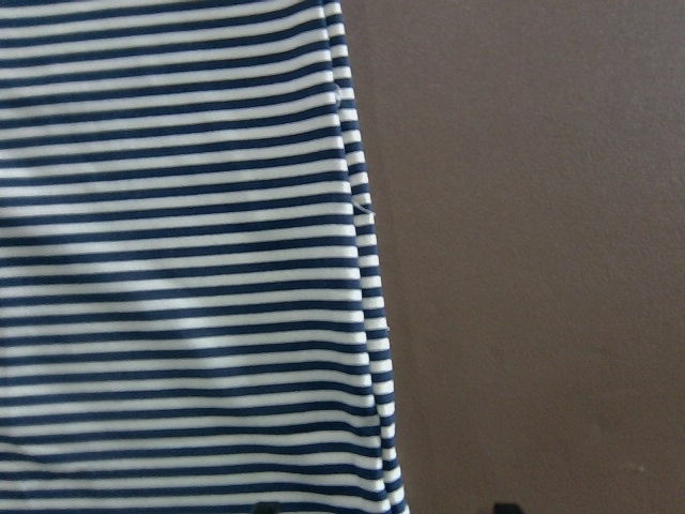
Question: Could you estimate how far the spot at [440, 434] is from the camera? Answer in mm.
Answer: About 155 millimetres from the camera.

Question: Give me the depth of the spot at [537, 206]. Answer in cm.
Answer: Maybe 15.3 centimetres.

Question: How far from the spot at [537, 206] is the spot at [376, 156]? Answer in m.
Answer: Estimated: 0.052 metres.

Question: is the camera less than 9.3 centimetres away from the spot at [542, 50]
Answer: Nope.

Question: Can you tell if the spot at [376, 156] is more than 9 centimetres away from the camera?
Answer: Yep.

